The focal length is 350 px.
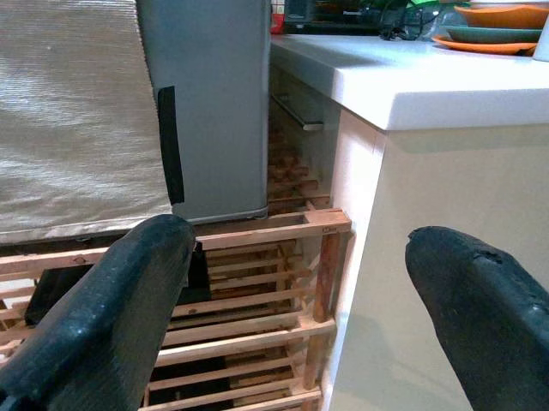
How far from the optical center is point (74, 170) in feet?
1.037

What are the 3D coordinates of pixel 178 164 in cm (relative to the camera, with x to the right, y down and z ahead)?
(-9.4, -3.7, 34.4)

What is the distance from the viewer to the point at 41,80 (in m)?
0.273

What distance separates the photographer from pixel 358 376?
1.974 ft

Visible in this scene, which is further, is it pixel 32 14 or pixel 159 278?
pixel 32 14

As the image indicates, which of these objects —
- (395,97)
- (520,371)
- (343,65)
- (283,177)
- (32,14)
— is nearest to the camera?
(520,371)

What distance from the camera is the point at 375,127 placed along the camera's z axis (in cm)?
35.8

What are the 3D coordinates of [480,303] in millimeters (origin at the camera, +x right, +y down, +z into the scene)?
(42, 21, 71)

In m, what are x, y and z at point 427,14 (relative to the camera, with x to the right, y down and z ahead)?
(0.389, -0.478, 0.877)

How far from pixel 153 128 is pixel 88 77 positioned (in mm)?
65

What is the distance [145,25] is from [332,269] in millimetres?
363

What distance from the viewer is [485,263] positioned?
0.235 ft

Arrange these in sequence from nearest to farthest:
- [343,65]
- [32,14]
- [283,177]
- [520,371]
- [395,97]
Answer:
[520,371]
[32,14]
[395,97]
[343,65]
[283,177]

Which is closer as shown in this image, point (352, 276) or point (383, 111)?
point (383, 111)

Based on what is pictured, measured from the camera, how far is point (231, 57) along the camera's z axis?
31.0cm

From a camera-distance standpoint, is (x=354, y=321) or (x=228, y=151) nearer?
(x=228, y=151)

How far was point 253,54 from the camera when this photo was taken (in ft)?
1.041

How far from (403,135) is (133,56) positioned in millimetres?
258

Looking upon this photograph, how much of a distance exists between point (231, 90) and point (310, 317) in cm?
38.7

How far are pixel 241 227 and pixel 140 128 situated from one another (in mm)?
161

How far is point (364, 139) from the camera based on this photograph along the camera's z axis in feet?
1.261

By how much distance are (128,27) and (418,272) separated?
0.269m

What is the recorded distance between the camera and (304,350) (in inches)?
22.90
